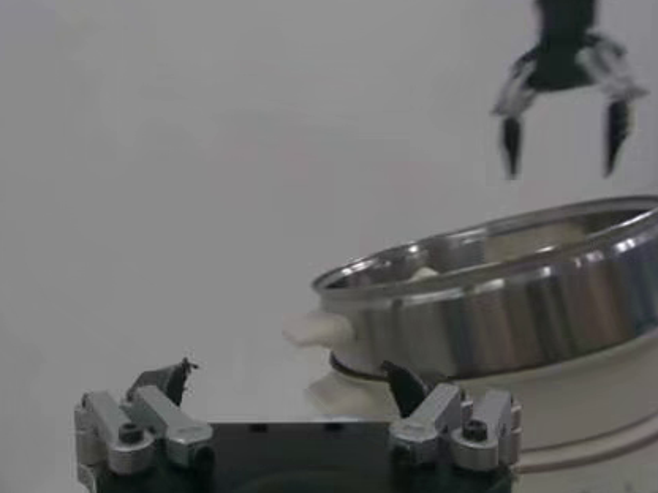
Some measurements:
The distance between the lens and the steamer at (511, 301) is 32.8cm.
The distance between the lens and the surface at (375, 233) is 79.5cm.
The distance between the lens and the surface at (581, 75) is 49.1cm.
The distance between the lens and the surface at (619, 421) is 33.7cm.
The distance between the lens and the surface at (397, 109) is 81.2cm.
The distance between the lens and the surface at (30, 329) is 62.3cm.
